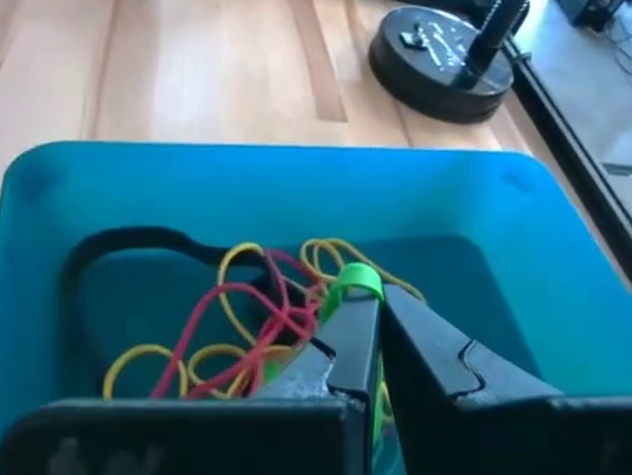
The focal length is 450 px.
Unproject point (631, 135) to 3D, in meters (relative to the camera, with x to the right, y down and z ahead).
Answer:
(1.628, -0.528, 2.198)

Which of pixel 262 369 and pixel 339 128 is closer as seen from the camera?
pixel 262 369

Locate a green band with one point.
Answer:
(350, 281)

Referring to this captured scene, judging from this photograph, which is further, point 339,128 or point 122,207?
point 339,128

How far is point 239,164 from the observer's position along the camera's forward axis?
0.211m

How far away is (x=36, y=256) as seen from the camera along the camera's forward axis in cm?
18.4

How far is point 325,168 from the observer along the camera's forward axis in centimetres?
22.5

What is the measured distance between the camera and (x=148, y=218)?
8.74 inches

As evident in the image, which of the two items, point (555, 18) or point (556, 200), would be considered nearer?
point (556, 200)

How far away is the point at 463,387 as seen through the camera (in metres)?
0.060

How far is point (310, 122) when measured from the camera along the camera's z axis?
32.1 centimetres

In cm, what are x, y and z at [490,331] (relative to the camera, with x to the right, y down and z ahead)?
(10.0, 5.4, 25.2)

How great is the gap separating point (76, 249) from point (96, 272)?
0.045 ft

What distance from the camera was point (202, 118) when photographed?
29.8cm

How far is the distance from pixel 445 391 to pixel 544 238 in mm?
228

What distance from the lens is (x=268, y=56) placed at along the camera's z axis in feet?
1.166

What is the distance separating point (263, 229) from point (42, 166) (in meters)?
0.105

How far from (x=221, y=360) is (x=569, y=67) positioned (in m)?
2.937
